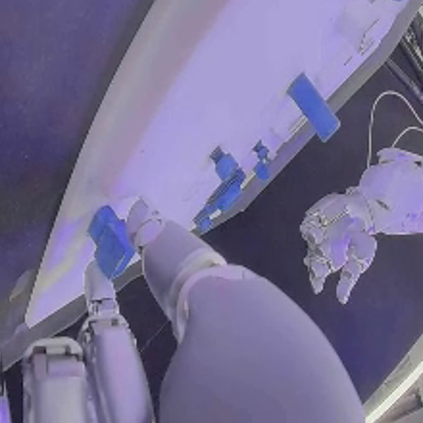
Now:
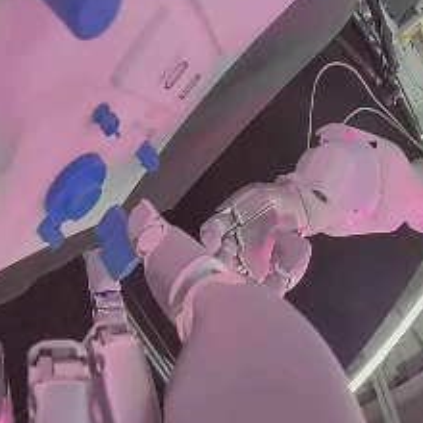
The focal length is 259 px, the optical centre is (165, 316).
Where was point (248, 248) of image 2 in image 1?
[332, 244]
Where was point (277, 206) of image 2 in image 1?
[350, 212]
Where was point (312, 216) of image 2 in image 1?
[376, 219]
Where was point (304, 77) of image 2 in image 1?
[363, 103]
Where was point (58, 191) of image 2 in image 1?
[222, 195]
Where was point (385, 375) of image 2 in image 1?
out of view
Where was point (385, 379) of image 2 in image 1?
out of view
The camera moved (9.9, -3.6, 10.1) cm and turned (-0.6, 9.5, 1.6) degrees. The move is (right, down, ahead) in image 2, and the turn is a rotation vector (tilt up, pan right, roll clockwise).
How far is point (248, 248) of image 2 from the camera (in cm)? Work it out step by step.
In image 1: (332, 244)
Lens distortion: too large to triangulate
Depth by eye ≈ 26.5 cm
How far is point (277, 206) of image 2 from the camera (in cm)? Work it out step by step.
In image 1: (350, 212)
Lens distortion: too large to triangulate
Depth by eye ≈ 25.3 cm
